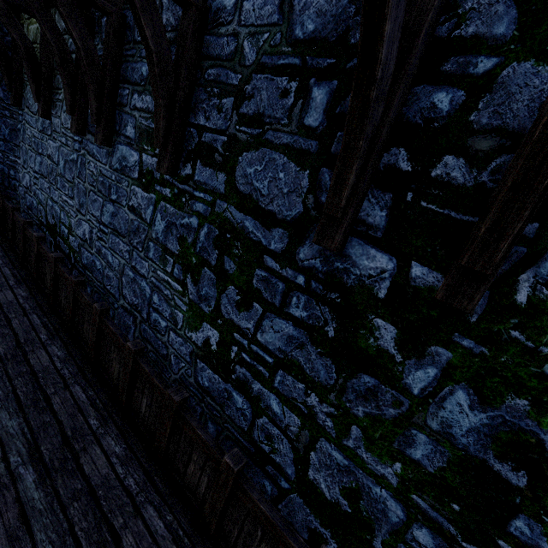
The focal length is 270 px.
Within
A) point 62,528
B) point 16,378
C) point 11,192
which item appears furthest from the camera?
point 11,192

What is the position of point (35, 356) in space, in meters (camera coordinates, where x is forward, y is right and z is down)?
(4.14, -3.60, 1.25)

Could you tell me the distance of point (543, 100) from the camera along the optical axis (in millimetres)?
1396

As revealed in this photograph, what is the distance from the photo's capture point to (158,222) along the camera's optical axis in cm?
350

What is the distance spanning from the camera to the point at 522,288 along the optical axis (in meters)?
1.50

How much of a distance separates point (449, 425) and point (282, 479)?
5.55 feet

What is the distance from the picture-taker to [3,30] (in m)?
6.27

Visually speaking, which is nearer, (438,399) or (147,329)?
(438,399)

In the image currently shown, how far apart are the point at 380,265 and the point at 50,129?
6.89 meters

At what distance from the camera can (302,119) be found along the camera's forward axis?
2.20 meters

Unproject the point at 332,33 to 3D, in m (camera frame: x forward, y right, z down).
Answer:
(2.00, 0.43, -1.75)

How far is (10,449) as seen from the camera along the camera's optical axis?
2.98m

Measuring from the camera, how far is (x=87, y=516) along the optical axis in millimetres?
2682

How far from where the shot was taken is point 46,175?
229 inches

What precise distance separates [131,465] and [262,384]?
2009mm

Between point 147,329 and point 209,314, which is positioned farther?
point 147,329

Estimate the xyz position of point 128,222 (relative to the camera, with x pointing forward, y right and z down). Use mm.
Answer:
(3951, -2093, -747)

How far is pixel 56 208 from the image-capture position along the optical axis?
18.5ft

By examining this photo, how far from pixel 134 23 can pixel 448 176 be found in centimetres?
424

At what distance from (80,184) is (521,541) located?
6.65m

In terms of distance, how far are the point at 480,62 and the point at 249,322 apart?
2.47m

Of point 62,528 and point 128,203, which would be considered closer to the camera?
point 62,528

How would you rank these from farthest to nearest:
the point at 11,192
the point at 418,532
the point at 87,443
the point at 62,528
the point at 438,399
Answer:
the point at 11,192 > the point at 87,443 > the point at 62,528 > the point at 418,532 > the point at 438,399
